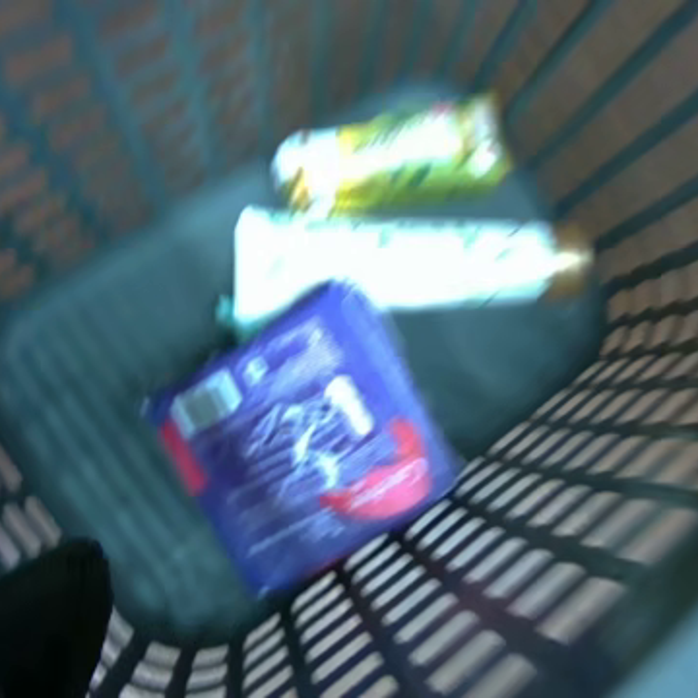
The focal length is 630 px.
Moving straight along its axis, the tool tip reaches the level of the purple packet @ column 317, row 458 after 18.4 centimetres.
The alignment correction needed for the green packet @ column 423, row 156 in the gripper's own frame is 0.4 centimetres right and 1.1 centimetres up.
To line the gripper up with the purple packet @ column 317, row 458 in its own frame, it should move 4.8 centimetres left and 11.1 centimetres down.
